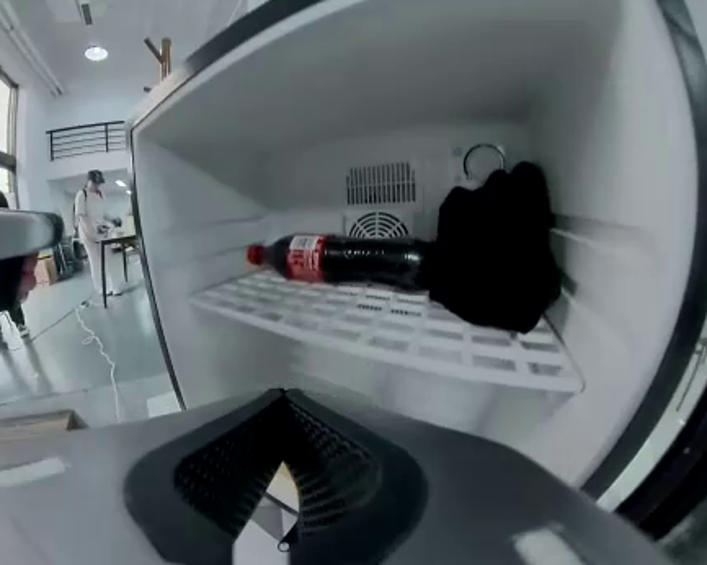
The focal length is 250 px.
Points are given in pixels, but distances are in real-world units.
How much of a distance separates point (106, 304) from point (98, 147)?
5.14m

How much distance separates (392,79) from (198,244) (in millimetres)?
264

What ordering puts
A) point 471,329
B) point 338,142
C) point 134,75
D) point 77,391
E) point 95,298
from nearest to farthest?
point 471,329
point 338,142
point 77,391
point 95,298
point 134,75

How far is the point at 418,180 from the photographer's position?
28.3cm

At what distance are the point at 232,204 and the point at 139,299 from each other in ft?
8.79

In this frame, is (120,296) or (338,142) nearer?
(338,142)

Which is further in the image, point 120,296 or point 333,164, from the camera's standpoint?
point 120,296

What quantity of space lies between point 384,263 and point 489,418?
0.25 m

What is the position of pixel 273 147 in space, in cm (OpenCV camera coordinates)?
(-10.3, -18.7, 29.8)

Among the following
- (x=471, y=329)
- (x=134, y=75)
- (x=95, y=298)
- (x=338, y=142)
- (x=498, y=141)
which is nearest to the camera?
(x=471, y=329)

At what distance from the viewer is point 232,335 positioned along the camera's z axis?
32.1cm

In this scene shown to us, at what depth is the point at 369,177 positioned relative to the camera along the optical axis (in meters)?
0.30

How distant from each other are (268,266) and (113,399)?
52.16 inches

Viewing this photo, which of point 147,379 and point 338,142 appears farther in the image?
point 147,379

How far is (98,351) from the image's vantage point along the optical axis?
1.09 m

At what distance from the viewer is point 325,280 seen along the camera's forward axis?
0.924ft

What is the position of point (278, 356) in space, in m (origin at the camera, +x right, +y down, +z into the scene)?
(-0.129, 0.134, 0.415)

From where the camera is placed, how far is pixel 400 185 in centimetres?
29.1

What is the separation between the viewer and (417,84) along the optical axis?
0.535 ft

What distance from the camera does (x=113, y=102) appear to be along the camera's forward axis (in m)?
3.13

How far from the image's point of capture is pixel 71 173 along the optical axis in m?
3.00

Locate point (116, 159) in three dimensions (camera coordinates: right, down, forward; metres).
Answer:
(-5.577, -3.058, 3.778)

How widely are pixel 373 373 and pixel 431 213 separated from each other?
24.1cm
